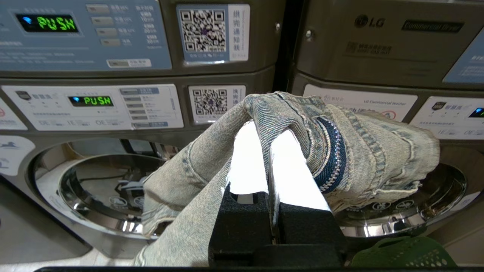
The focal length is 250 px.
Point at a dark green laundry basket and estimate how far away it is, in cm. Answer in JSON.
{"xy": [404, 257], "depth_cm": 106.4}
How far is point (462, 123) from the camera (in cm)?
46.7
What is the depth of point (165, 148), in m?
0.545
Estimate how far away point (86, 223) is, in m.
0.770
